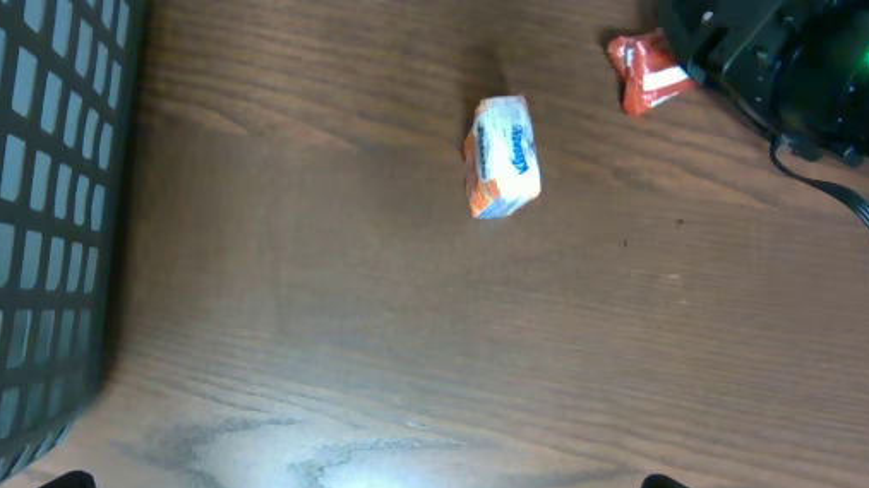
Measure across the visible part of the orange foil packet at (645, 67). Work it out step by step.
True size ~ 4.5 cm
Endpoints: (630, 36), (663, 101)
Size in pixels = sqrt((663 - 630)**2 + (101 - 36)**2) = 73 px
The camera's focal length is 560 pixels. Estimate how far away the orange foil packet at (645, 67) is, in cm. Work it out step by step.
Depth = focal length * true size / size in pixels = 560 * 4.5 / 73 = 34.5 cm
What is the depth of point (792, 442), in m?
0.354
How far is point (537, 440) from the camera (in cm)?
36.1
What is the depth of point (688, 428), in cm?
35.7
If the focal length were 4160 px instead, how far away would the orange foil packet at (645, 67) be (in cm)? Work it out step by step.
Depth = focal length * true size / size in pixels = 4160 * 4.5 / 73 = 256.4 cm
